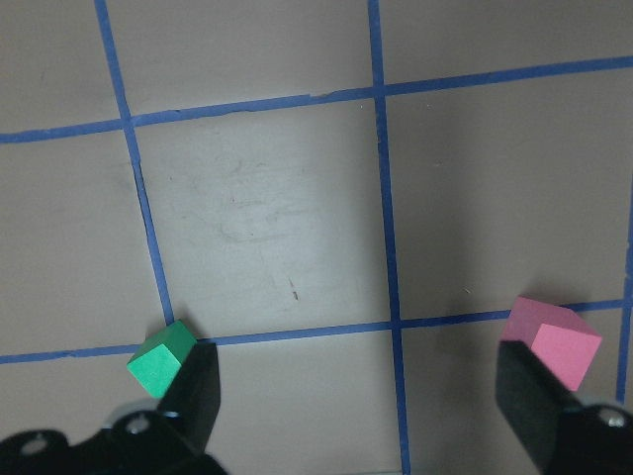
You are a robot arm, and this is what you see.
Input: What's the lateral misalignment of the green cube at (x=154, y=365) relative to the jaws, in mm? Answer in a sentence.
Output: Centering the tool tip on the green cube at (x=154, y=365) calls for a sideways translation of 182 mm left.
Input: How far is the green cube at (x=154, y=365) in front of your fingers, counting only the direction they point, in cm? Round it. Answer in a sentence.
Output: For the fingertips to be even with the green cube at (x=154, y=365), the arm must advance 26 cm.
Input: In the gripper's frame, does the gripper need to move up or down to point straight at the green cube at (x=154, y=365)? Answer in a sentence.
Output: To aim directly at the green cube at (x=154, y=365), the end effector must shift, in its own frame, down.
